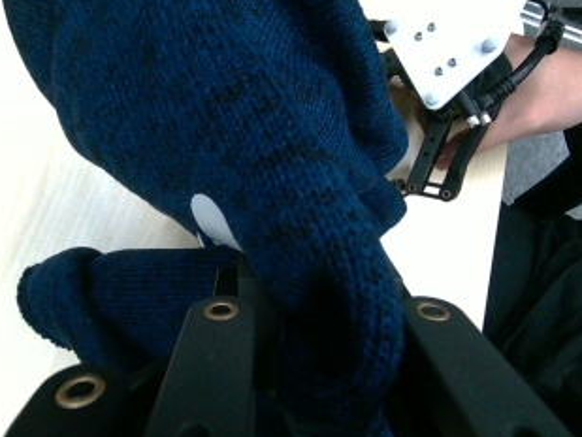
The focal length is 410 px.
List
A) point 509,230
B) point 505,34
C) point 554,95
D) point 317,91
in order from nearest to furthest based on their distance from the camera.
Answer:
1. point 317,91
2. point 505,34
3. point 554,95
4. point 509,230

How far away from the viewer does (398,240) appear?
12.72 inches

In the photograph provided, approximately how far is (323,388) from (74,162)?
11.03 inches

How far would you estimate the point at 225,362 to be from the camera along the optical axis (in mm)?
60

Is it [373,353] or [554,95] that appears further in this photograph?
[554,95]

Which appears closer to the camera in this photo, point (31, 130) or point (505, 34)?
point (505, 34)

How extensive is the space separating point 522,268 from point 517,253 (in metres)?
0.017

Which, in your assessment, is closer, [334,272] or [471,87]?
[334,272]

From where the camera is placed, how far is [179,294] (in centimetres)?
12.0

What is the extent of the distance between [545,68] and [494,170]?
10.0 cm

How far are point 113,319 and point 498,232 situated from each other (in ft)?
1.387

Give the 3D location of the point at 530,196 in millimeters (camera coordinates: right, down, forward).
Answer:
(314, -28, 556)

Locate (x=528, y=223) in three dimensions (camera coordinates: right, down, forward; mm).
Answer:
(266, 5, 474)

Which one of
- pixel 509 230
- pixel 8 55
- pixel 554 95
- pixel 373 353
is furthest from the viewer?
pixel 509 230

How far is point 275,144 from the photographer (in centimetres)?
8.0

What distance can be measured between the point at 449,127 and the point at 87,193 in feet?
0.829

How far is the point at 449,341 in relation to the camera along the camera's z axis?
0.068m

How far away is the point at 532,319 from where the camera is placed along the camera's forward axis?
0.400 meters

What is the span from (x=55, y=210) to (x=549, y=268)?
45.1 centimetres

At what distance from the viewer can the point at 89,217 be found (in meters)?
0.285

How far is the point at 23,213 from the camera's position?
0.277m

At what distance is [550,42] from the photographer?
22.2cm

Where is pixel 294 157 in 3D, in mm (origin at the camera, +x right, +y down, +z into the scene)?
(1, -12, 79)
